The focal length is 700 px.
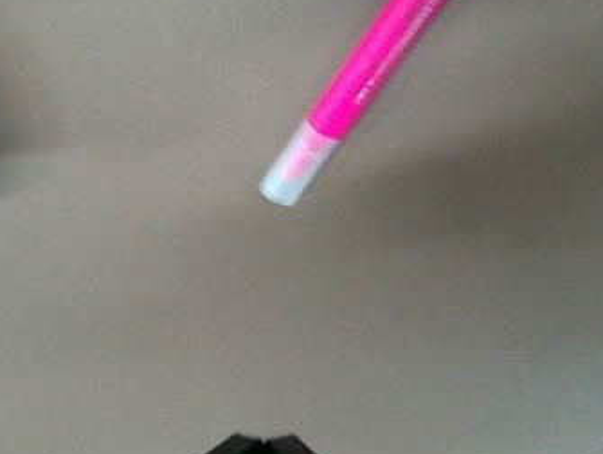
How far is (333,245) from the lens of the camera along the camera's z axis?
0.917ft

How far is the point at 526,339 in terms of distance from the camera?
28.2cm

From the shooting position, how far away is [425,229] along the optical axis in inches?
10.50

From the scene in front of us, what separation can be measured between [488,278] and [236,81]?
0.401 feet

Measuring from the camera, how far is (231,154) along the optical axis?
268 mm

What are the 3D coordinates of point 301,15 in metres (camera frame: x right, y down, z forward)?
(0.000, -0.072, 0.235)

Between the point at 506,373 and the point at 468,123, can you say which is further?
the point at 506,373

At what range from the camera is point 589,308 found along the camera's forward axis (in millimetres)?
269

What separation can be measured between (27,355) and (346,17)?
0.239 meters

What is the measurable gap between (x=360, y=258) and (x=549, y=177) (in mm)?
79

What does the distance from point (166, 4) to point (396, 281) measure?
138 millimetres

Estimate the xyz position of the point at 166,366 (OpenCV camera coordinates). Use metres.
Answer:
(-0.064, 0.066, 0.335)

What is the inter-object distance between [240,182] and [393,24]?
0.088 m

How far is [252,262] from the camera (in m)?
0.293

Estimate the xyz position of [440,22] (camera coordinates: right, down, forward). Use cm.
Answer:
(4.6, -6.7, 22.6)

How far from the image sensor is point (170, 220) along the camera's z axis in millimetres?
291

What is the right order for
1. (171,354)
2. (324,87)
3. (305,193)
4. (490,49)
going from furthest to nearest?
(171,354) > (305,193) > (324,87) > (490,49)

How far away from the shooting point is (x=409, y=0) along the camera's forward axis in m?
0.219

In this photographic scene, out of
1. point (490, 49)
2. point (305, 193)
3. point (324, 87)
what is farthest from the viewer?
point (305, 193)

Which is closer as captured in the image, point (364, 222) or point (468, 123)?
point (468, 123)

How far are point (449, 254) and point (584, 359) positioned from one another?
7.2 centimetres

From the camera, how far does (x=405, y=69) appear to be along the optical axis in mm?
237

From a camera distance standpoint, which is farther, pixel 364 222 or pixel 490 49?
pixel 364 222
